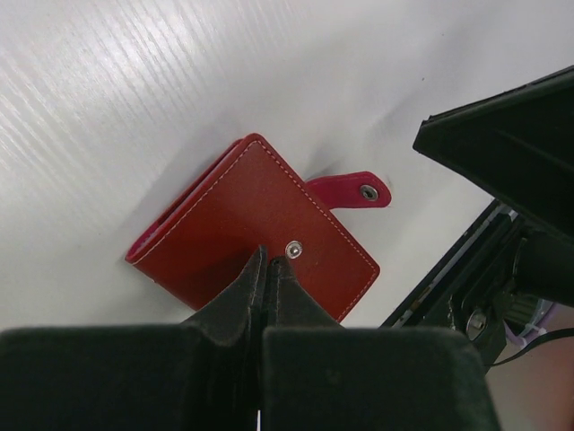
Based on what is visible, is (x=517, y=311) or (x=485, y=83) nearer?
(x=485, y=83)

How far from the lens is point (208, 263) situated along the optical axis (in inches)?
5.72

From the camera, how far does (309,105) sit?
189 millimetres

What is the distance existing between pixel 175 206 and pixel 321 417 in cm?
13.8

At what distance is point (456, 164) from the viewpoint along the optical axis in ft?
0.513

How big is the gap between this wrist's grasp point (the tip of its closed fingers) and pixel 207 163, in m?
0.056

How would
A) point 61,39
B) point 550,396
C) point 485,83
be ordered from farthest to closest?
point 550,396 → point 485,83 → point 61,39

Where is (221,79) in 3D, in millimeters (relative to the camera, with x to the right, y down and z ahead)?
(-31, -64, 161)

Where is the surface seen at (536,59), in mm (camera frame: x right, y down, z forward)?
(225, -146, 316)

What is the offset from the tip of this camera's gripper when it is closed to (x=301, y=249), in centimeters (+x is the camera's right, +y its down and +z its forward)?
(1.2, -0.5, 1.3)

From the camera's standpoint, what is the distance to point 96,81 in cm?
13.4

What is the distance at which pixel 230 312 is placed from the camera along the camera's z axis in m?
0.086

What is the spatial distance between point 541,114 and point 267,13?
126 millimetres

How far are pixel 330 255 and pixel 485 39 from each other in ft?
0.746

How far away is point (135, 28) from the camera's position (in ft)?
0.455

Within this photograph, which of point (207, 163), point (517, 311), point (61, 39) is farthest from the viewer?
point (517, 311)

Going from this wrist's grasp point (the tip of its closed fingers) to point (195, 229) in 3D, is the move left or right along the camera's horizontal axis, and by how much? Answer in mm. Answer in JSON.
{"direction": "left", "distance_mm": 31}

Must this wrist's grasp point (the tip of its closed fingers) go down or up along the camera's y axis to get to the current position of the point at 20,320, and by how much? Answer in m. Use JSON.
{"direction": "down", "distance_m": 0.019}

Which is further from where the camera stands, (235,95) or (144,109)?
(235,95)

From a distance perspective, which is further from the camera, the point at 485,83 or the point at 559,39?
the point at 559,39

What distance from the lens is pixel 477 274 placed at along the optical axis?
30.8 centimetres

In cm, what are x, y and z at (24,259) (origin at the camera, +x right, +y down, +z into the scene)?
(-9.9, 1.5, 13.0)

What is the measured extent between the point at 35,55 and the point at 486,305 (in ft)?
1.176

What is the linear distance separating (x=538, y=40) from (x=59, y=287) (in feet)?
1.335

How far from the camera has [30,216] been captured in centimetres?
12.9

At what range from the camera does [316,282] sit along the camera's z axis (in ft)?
0.558

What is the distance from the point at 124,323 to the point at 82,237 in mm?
42
